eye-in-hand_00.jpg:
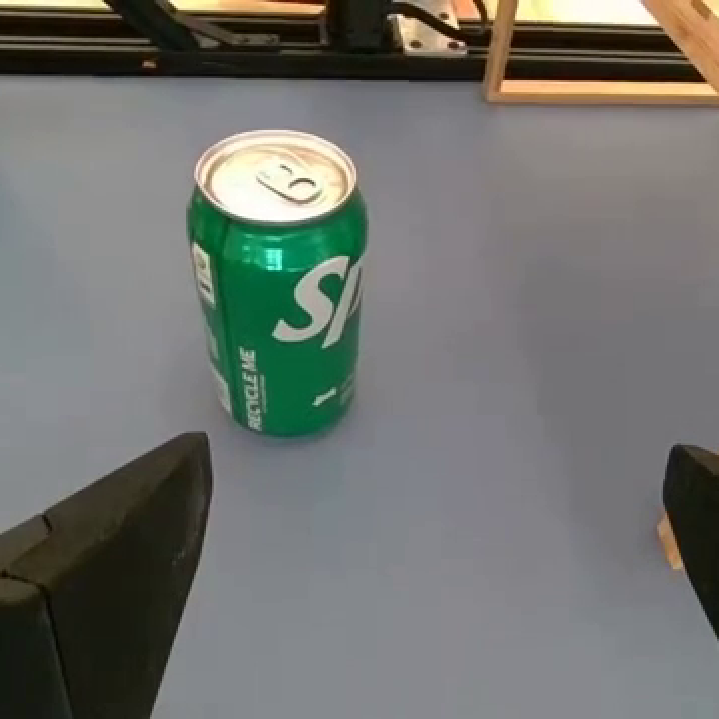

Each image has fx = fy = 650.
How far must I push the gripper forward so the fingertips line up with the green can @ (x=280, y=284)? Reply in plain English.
11.9 cm more.
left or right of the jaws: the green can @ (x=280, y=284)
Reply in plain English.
Left, judging by the image.
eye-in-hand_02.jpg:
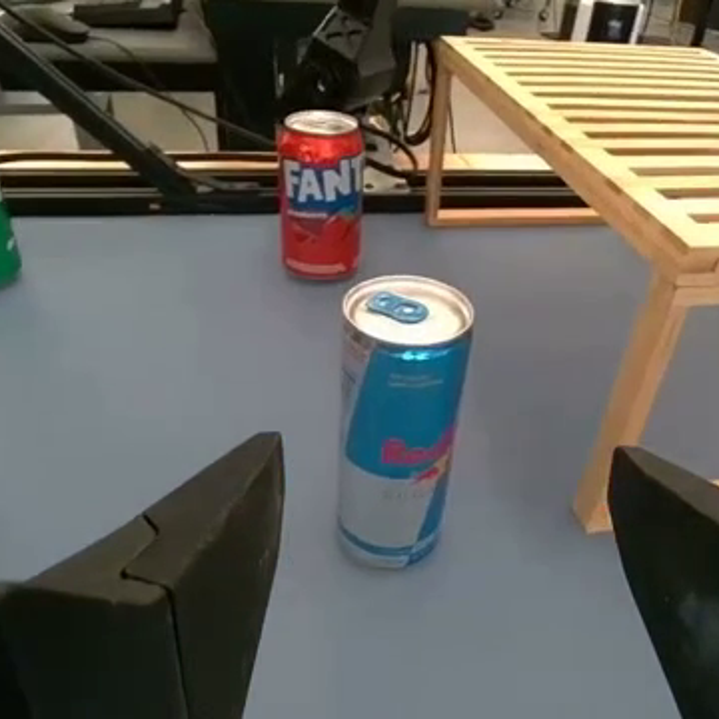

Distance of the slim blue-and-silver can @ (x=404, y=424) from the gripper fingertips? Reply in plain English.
Approximately 14.9 cm.
